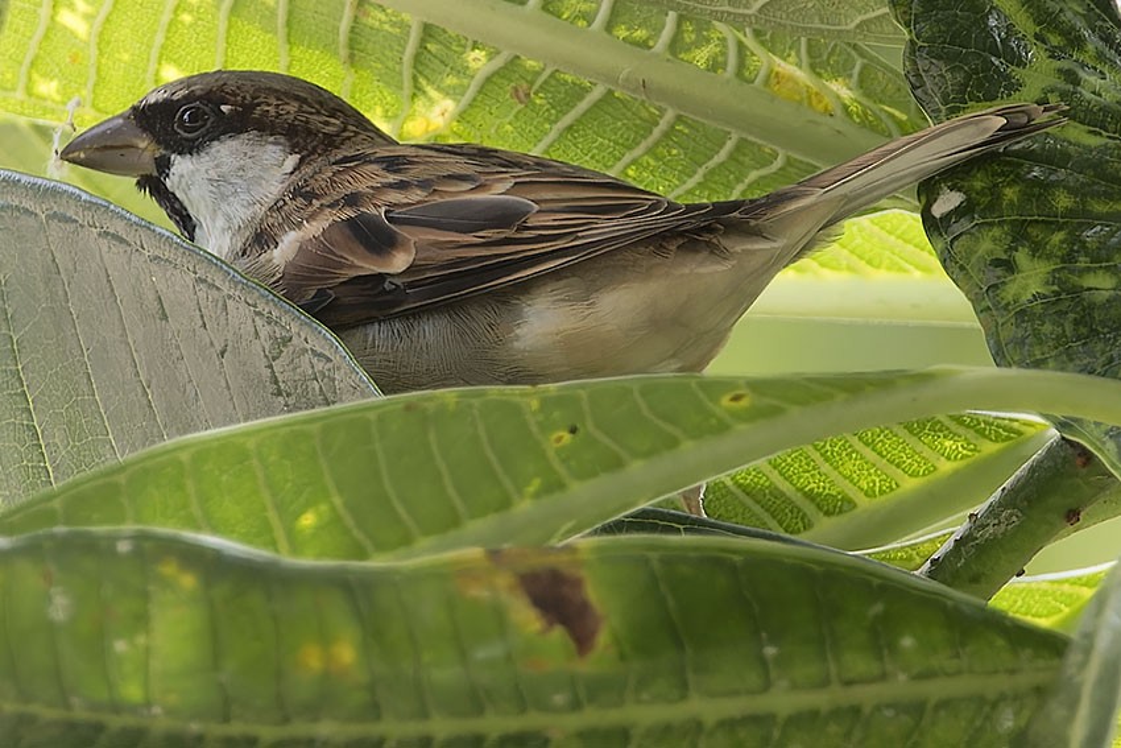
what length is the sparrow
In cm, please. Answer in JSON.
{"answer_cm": 14.8}
